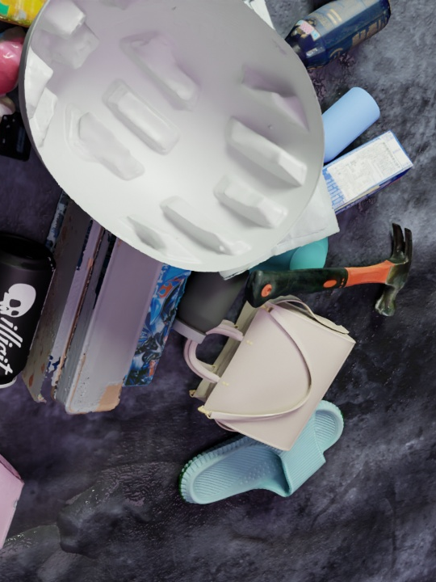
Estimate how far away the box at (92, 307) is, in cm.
77.0
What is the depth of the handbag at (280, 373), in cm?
95.8
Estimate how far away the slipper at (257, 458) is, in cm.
106.4
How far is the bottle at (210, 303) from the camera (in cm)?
88.4
